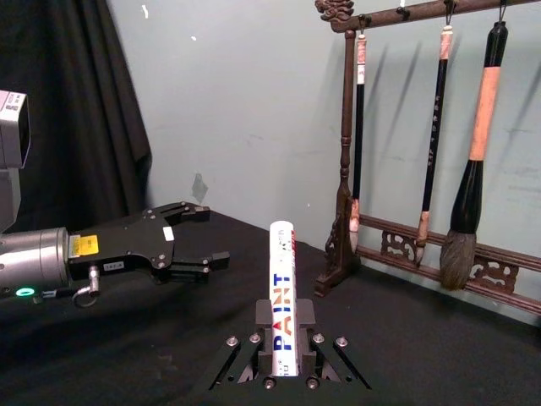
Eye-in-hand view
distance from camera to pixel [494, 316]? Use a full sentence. Looking through the camera, pixel [494, 316] is about 38.9 cm away.
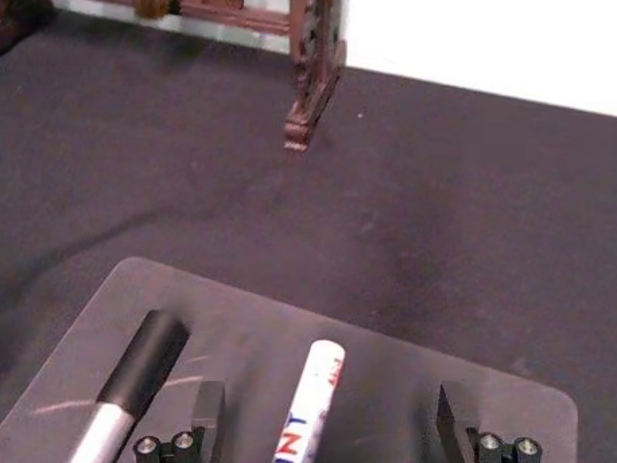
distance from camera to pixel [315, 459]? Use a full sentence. Looking through the camera, pixel [315, 459] is about 21.4 cm away.
